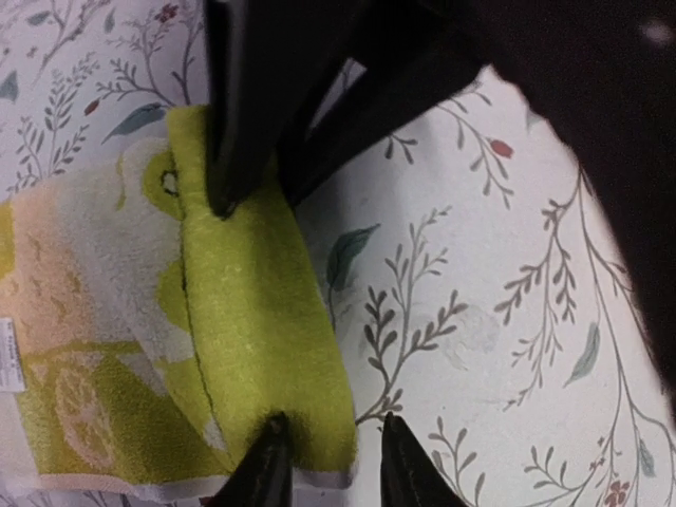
The camera's distance to the point at column 228, row 329 comes out to 4 inches.
The point at column 482, row 371 lies at a distance from the point at column 300, row 23 of about 5 inches.
Seen from the camera, the point at column 550, row 340 lies at a depth of 5 inches.
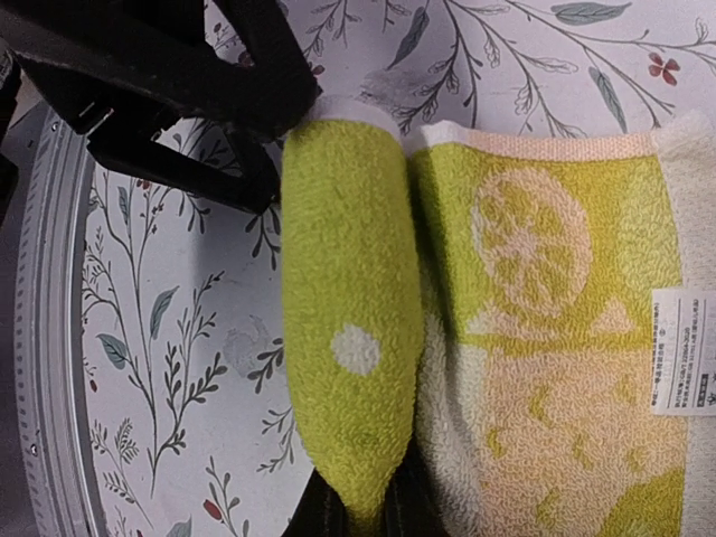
The camera's distance to the point at column 171, row 359 comes out to 6 inches.
The point at column 101, row 418 lies at a distance from the point at column 602, row 239 of about 9 inches.
Seen from the camera, the point at column 156, row 125 lies at a depth of 5 inches.
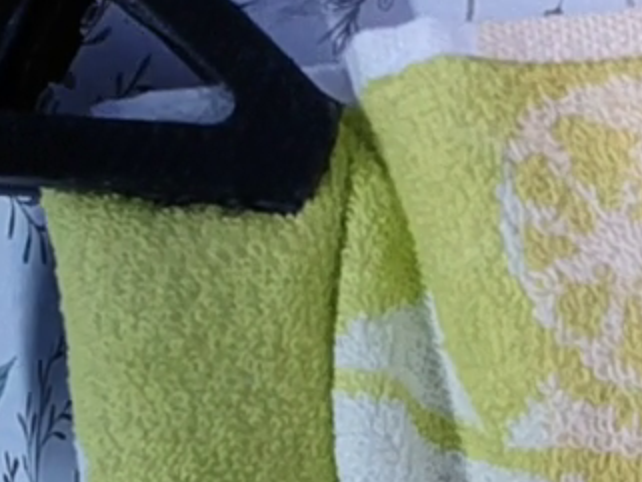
The camera's distance to the point at column 197, row 437 comes out to 4 inches.
The point at column 289, row 75 lies at a distance from the point at column 197, row 437 of about 2 inches.
Seen from the camera, the point at column 289, row 75 lies at a depth of 4 inches.
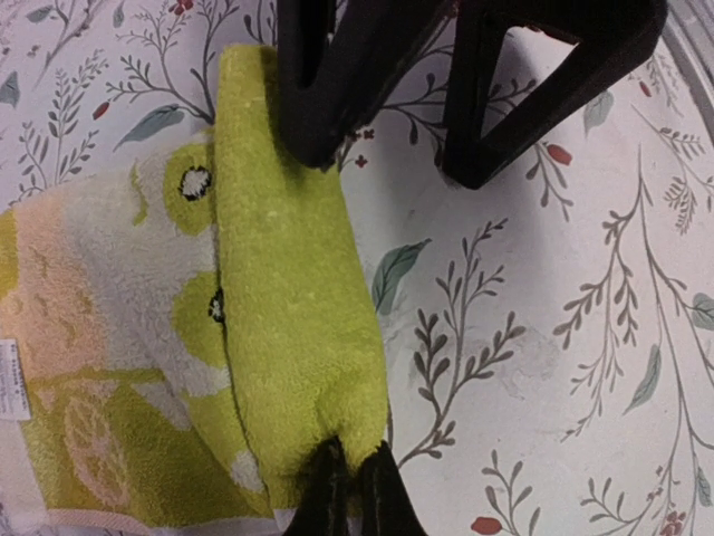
The camera's distance to the point at column 571, row 142 comes out to 5 inches.
The point at column 566, row 448 lies at a distance from the point at column 103, row 166 of about 8 inches.
Seen from the camera, the point at column 280, row 310 lies at a depth of 3 inches.
